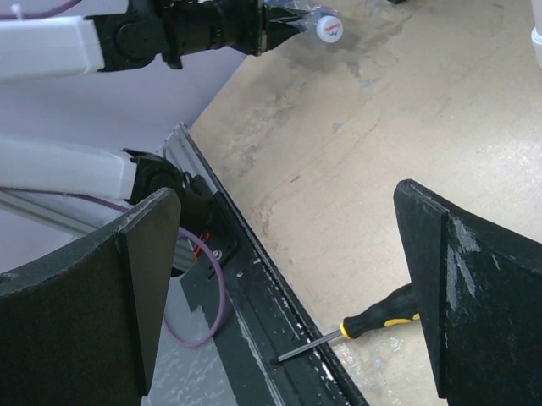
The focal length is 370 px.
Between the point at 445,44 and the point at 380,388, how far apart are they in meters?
0.391

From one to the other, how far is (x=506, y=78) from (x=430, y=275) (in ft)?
1.175

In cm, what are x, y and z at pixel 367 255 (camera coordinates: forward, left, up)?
(38.8, -10.3, -5.6)

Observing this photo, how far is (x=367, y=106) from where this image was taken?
1.558 feet

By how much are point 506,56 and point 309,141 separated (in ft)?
0.818

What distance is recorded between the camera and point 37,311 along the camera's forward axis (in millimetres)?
70

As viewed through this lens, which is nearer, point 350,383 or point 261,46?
point 350,383

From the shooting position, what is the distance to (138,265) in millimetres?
112

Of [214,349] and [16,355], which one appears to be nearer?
[16,355]

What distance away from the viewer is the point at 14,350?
65 mm

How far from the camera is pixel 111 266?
10.0 cm

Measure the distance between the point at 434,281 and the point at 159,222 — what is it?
0.306 ft

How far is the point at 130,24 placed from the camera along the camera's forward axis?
0.418m

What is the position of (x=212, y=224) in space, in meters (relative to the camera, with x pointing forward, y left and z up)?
(0.567, 0.090, -0.033)

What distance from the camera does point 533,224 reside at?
0.995 ft

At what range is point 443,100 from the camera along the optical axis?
405 millimetres

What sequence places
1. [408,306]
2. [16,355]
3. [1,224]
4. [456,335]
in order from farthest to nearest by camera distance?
1. [1,224]
2. [408,306]
3. [456,335]
4. [16,355]

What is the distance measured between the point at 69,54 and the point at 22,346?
418 millimetres

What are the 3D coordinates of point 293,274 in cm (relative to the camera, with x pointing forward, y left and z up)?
(43.4, -2.7, -8.5)

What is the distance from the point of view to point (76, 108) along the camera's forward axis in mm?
649

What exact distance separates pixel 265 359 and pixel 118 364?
0.334 metres

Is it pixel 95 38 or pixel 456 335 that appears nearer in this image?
pixel 456 335

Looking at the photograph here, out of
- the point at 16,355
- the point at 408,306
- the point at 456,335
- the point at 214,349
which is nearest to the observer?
the point at 16,355
